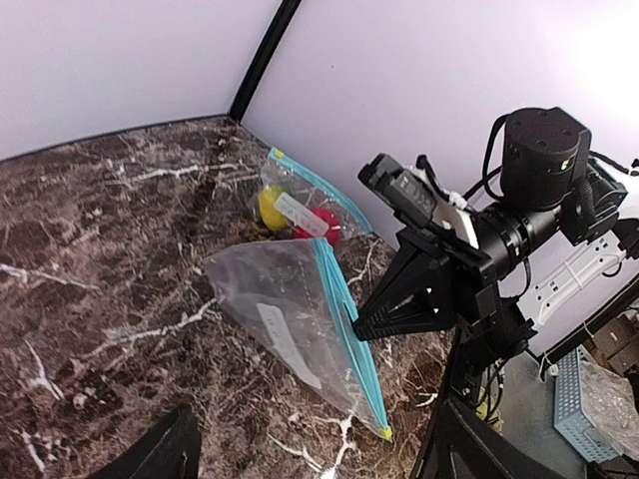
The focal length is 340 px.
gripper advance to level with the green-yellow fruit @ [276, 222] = 42.5 centimeters.
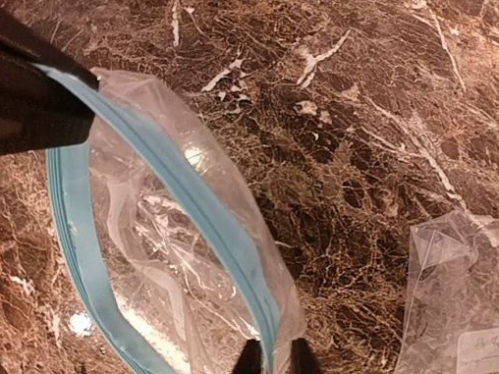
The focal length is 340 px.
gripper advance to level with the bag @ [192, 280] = 10.0 centimeters.
